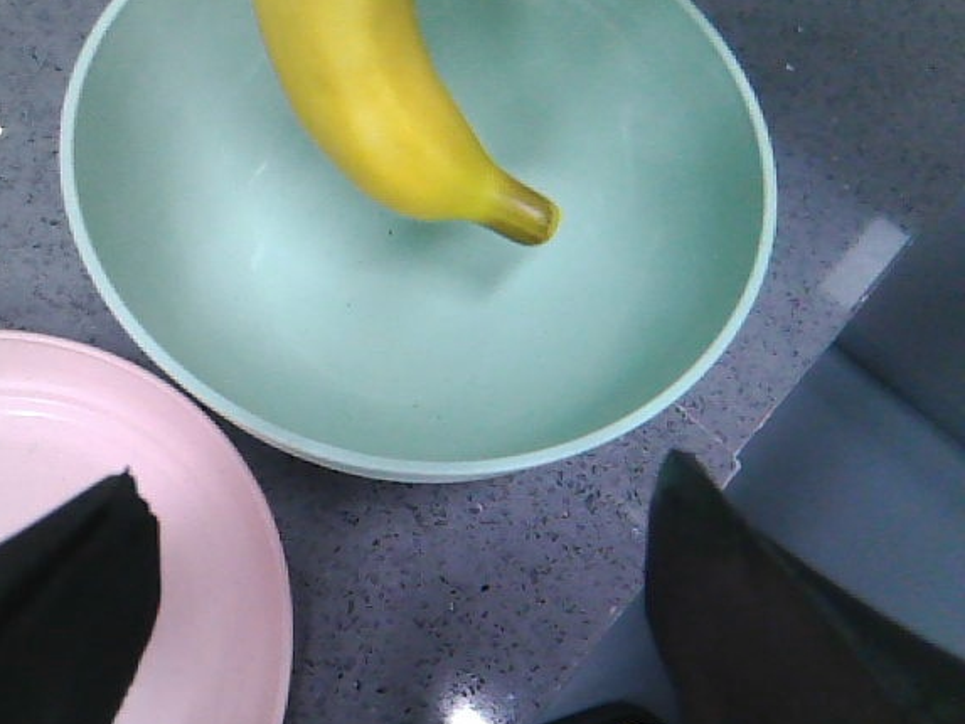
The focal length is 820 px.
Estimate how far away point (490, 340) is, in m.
0.292
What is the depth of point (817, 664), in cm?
7.8
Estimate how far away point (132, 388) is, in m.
0.267
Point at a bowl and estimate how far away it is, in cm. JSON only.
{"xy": [426, 346], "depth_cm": 29.2}
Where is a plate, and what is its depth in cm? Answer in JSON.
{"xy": [41, 448], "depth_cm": 27.1}
